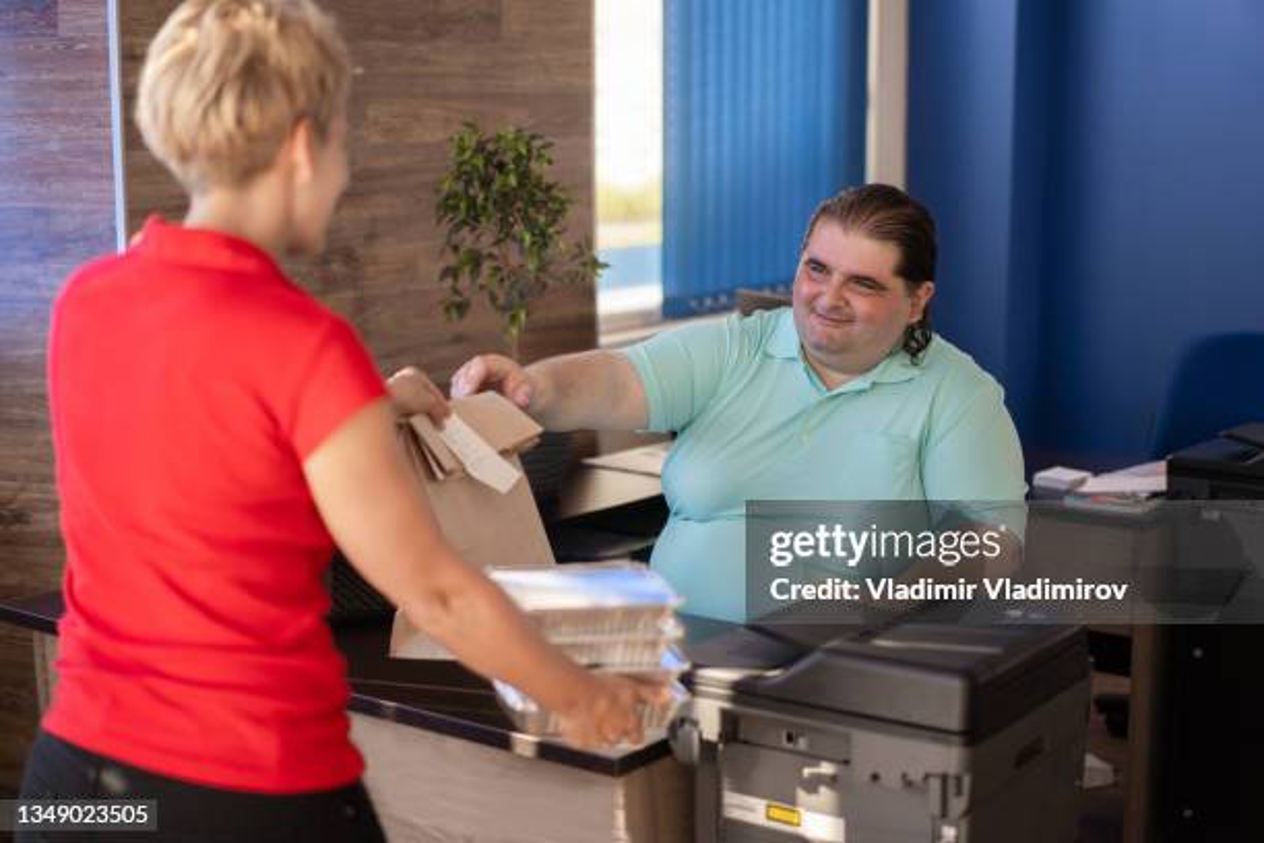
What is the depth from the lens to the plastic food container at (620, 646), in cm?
173.2
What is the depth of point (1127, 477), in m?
3.420
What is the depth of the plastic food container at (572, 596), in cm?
172.9
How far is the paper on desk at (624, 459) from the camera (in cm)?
413.7
